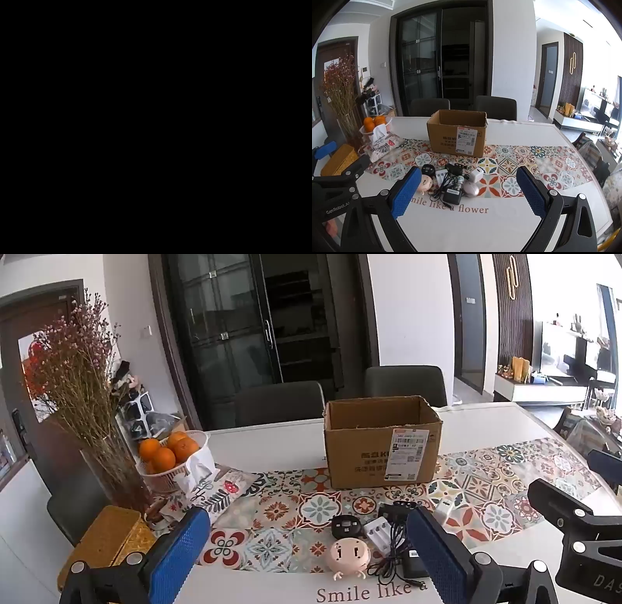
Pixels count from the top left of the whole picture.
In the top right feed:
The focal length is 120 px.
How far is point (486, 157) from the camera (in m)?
0.519
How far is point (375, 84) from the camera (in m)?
1.525
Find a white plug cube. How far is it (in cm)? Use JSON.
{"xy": [476, 174], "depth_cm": 38.0}
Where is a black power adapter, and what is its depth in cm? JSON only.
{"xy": [452, 195], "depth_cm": 32.6}
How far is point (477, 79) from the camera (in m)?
1.672
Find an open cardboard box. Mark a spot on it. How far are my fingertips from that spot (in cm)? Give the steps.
Where the fingertips would meet: pixel (469, 166), depth ~ 12.9 cm
Open cardboard box: pixel (457, 139), depth ~ 47.3 cm
Forward = object depth - fingertip depth = 47.3 - 12.9 = 34.4 cm
Right of the fingertips ~ -4.5 cm
Down from the fingertips ~ -1.1 cm
Total distance = sqrt(forward**2 + right**2 + down**2) = sqrt(34.4**2 + (-4.5)**2 + (-1.1)**2) = 34.7 cm
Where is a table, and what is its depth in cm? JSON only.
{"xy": [505, 222], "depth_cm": 26.6}
